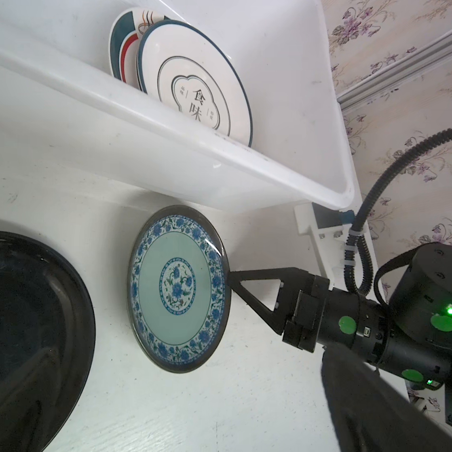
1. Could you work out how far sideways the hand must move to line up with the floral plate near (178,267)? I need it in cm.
1.6 cm to the left
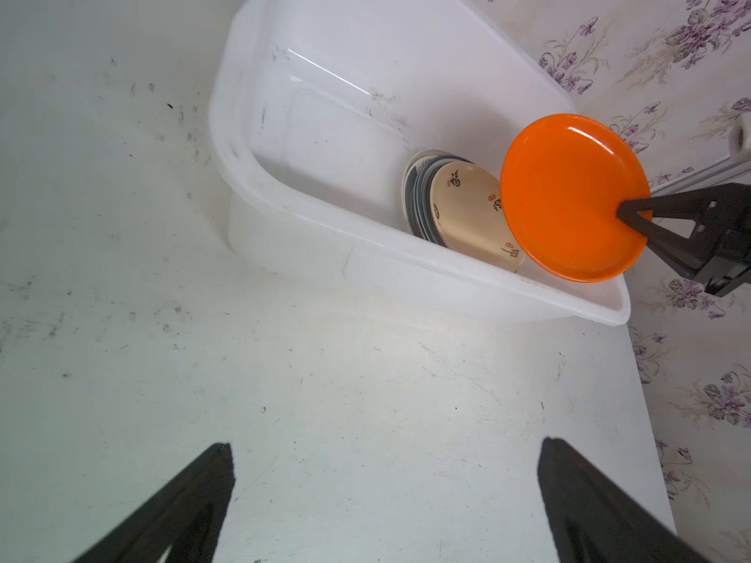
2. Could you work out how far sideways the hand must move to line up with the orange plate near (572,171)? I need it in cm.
18.3 cm to the right
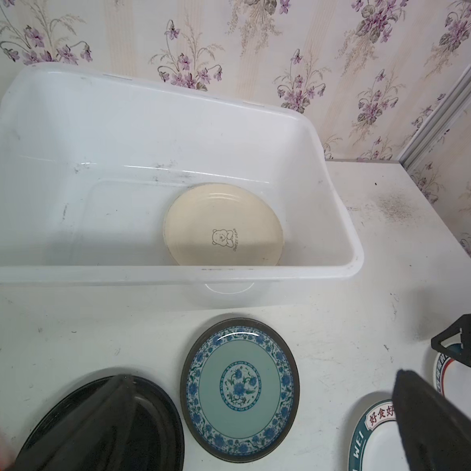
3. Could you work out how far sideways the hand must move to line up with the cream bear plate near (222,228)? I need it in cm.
7.5 cm to the left
